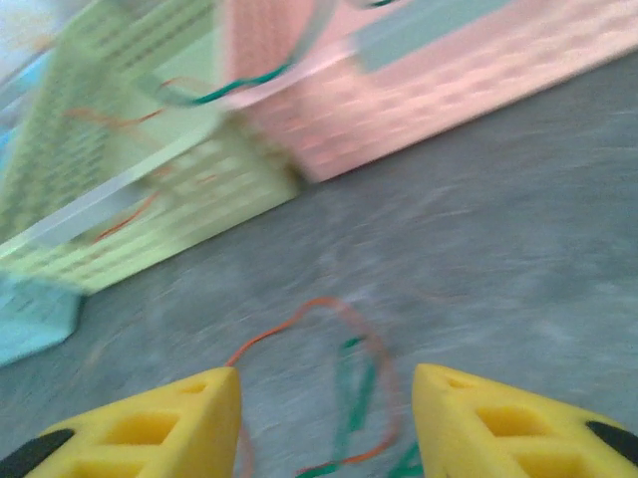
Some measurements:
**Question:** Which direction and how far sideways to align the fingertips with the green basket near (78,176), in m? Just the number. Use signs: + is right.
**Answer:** -0.216

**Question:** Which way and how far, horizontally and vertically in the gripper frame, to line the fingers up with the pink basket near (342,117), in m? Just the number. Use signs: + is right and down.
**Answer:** (0.009, -0.041)

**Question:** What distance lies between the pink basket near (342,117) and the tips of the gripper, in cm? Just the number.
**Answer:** 13.6

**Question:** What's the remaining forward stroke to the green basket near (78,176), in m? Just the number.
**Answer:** 0.260

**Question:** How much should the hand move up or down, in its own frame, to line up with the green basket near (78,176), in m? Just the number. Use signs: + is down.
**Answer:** 0.029

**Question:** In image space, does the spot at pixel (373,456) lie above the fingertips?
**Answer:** no

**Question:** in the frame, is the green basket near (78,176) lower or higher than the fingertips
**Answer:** higher

